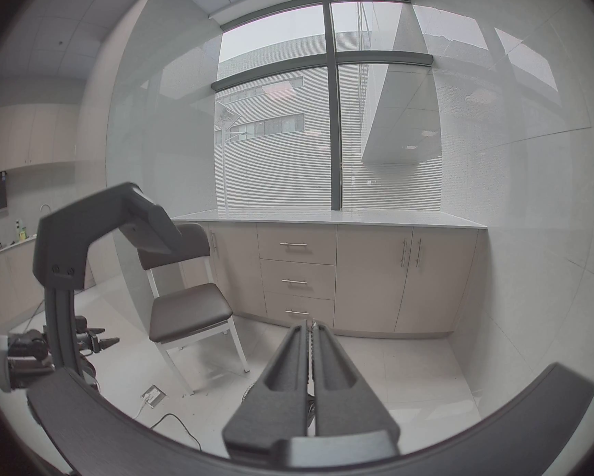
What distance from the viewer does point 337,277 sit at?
936 millimetres

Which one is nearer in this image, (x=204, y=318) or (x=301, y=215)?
(x=204, y=318)

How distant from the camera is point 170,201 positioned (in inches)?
47.48

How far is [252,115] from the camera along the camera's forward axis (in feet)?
4.497

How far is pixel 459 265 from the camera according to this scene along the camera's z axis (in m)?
0.712

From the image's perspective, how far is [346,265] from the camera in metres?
0.902

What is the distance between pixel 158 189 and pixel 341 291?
1.423m

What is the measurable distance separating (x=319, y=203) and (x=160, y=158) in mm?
1279

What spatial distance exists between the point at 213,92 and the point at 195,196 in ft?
3.628

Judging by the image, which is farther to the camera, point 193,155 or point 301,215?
point 193,155

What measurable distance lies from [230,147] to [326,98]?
3.197 feet

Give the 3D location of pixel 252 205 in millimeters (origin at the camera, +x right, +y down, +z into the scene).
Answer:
(-409, -300, 1603)

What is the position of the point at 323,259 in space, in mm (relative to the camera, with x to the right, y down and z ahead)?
(141, 115, 931)

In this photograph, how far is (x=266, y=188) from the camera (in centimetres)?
151.7

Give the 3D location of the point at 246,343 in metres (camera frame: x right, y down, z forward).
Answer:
(-0.337, 0.701, 1.071)

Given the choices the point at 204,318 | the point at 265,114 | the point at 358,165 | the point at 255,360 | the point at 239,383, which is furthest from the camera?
the point at 265,114

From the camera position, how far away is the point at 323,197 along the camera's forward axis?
137.0 centimetres

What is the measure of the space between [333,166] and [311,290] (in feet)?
2.806

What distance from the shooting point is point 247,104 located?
1.350 m

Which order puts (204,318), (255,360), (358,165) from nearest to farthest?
1. (204,318)
2. (255,360)
3. (358,165)

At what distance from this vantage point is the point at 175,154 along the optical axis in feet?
3.867

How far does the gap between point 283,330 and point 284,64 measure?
6.987 ft

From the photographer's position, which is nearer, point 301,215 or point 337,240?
point 337,240
